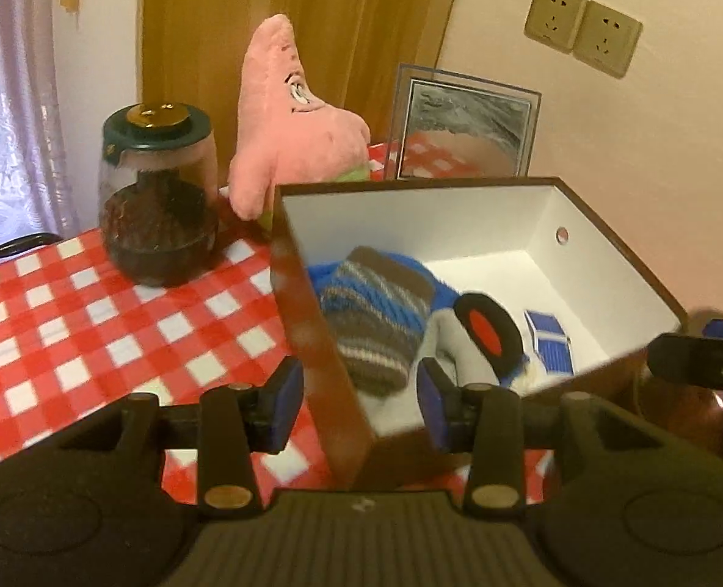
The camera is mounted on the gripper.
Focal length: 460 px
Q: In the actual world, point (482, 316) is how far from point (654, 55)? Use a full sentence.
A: The actual distance between point (482, 316) and point (654, 55) is close to 43 cm.
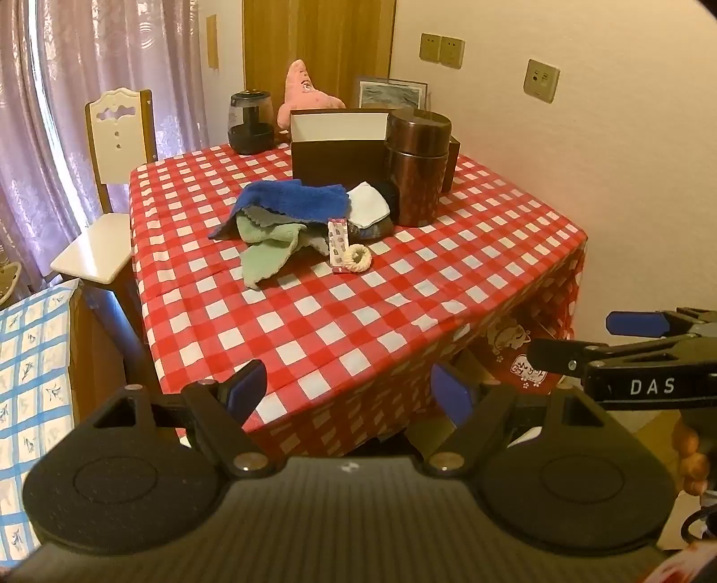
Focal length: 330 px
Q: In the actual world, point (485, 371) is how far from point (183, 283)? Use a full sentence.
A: The actual distance between point (485, 371) and point (183, 283) is close to 61 cm.
